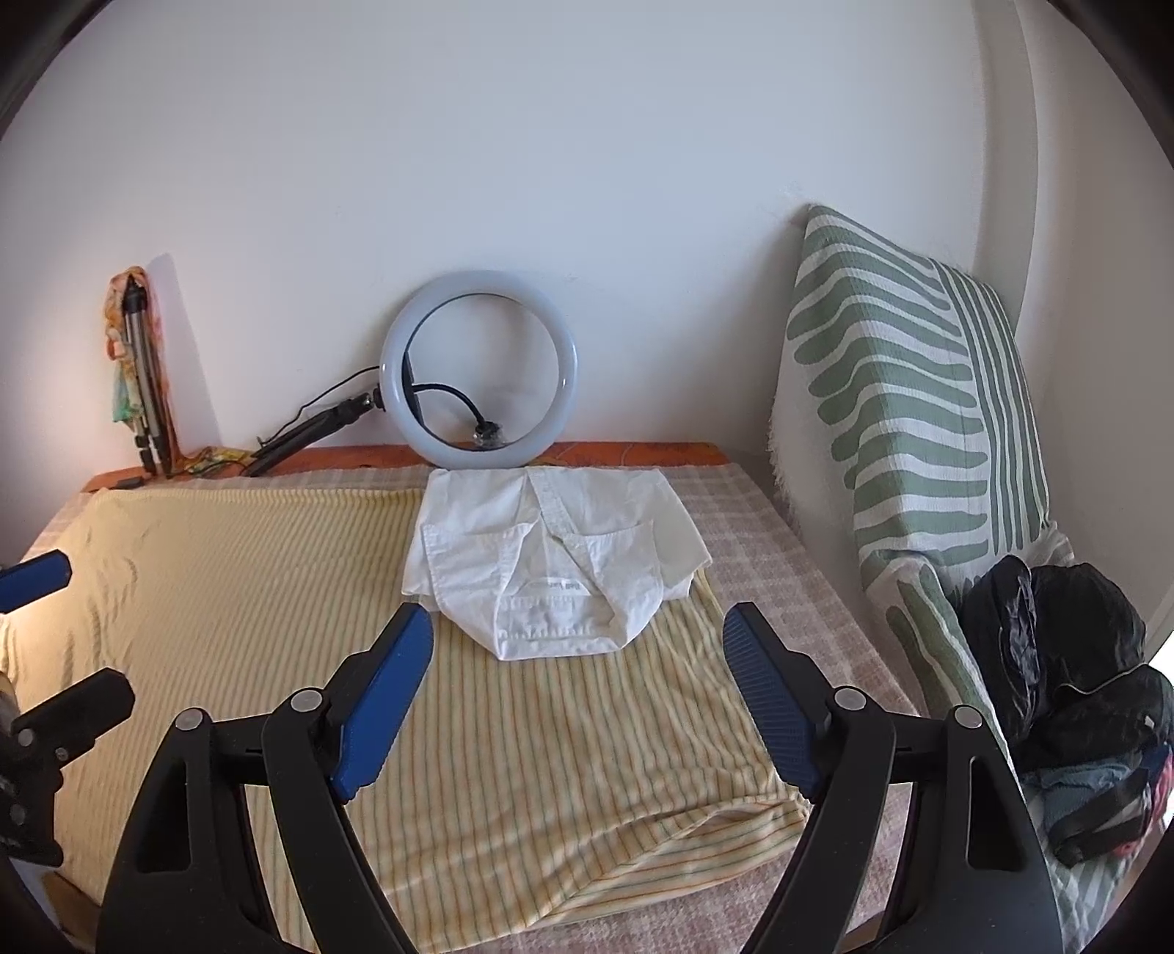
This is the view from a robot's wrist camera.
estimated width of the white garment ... 25.7 cm
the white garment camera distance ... 38.2 cm
